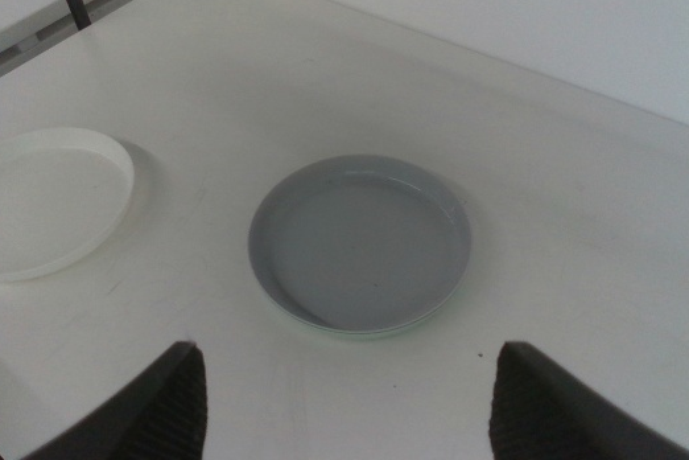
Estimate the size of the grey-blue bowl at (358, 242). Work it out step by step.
Real size ≈ 18.5 cm
Edge pixels: (248, 244), (470, 244)
Size in the image = 470 - 248 = 222 px
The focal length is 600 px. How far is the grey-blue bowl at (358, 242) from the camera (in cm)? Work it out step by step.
Distance = focal length · real size / size in the image = 600 · 18.5 / 222 = 50.0 cm
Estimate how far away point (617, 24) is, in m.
0.583
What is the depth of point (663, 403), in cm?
40.7
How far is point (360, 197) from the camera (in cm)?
54.3
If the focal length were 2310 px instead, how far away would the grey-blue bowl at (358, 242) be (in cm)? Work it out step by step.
Distance = focal length · real size / size in the image = 2310 · 18.5 / 222 = 192.5 cm
